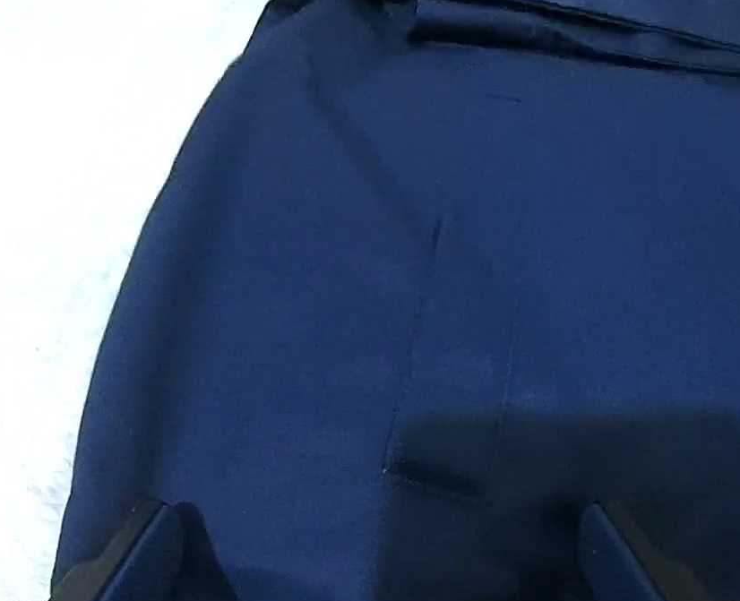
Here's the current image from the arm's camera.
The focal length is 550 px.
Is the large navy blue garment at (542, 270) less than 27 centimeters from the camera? Yes
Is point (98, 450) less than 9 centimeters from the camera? No
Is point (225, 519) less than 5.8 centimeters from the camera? No
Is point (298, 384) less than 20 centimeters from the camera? Yes
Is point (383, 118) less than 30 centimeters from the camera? Yes
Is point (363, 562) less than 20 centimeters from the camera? Yes
